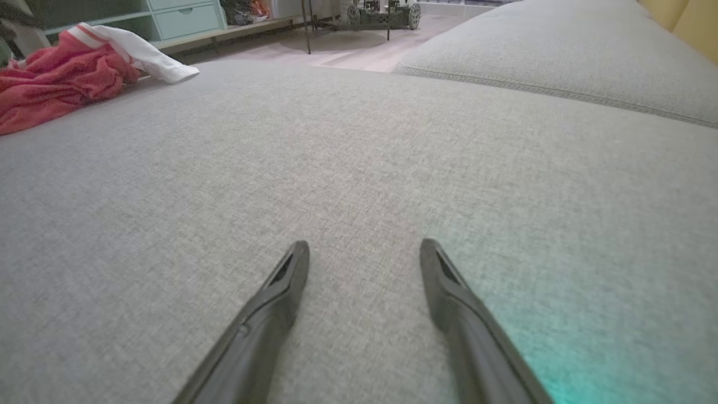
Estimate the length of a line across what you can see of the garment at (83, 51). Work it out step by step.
True span ≈ 6.8 cm
Edges: (75, 25), (99, 101)
Apparent span = √((99 - 75)² + (101 - 25)²) = 80 px
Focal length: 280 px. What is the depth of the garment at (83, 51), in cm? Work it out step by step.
Distance from the camera = focal length · true span / apparent span = 280 · 6.8 / 80 = 23.8 cm
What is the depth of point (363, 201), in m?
0.124
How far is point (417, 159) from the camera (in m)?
0.146
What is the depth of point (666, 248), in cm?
9.7
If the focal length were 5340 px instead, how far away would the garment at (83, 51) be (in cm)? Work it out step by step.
Distance from the camera = focal length · true span / apparent span = 5340 · 6.8 / 80 = 453.9 cm
